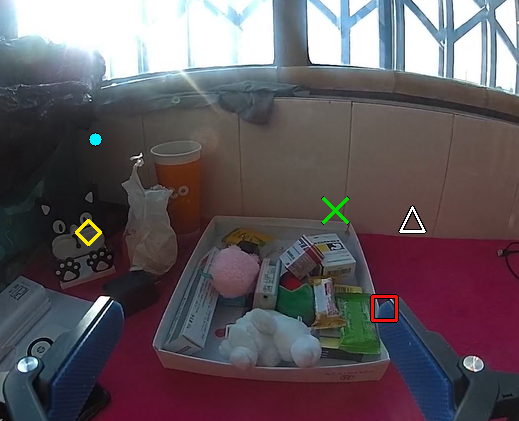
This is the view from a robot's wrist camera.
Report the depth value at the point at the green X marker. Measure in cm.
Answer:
57.2
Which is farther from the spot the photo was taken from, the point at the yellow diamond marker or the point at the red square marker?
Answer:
point at the yellow diamond marker
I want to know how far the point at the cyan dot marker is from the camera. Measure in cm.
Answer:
58.7
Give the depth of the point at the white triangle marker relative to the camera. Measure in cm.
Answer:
55.1
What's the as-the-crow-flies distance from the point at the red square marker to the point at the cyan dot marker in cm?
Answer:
65.8
